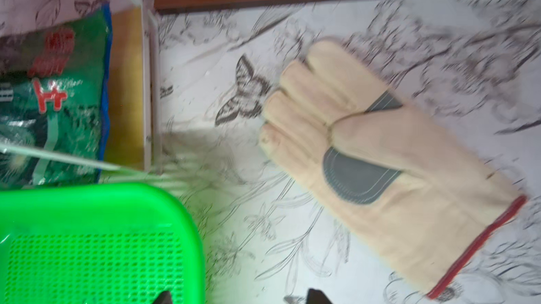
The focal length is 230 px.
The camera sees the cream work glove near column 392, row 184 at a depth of 9.3 in.
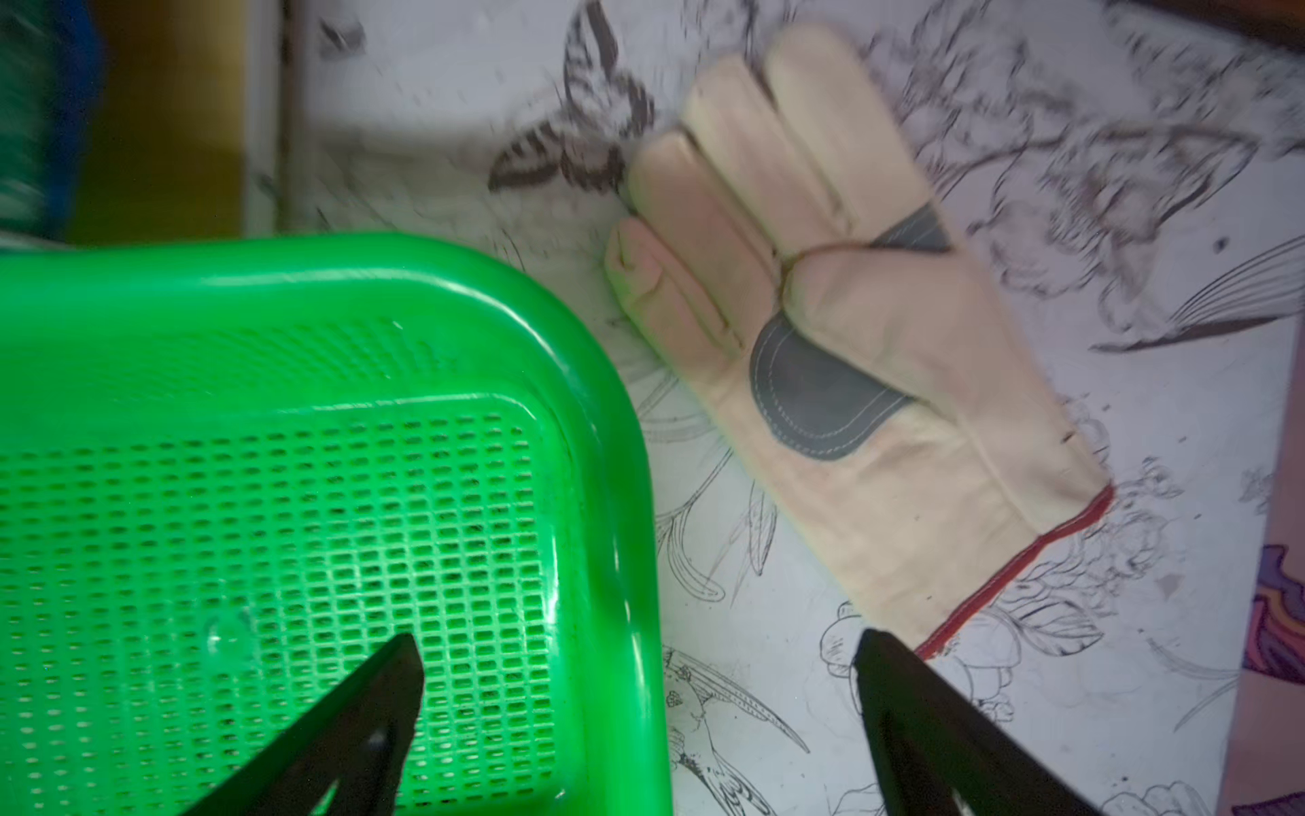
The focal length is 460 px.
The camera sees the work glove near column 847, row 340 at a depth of 7.8 in.
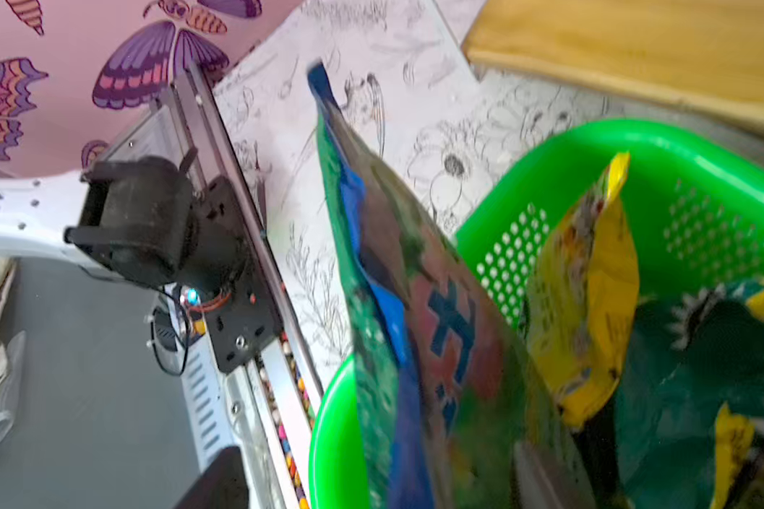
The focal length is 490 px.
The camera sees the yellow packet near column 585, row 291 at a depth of 8.1 in.
